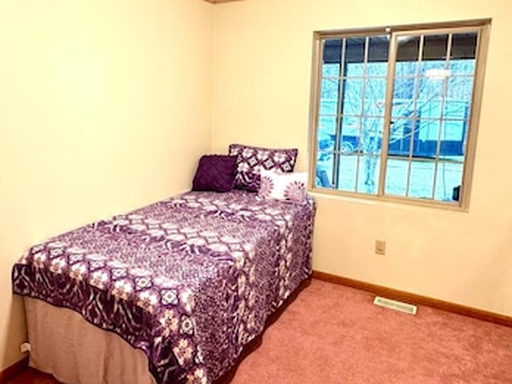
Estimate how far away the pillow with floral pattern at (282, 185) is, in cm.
300.6
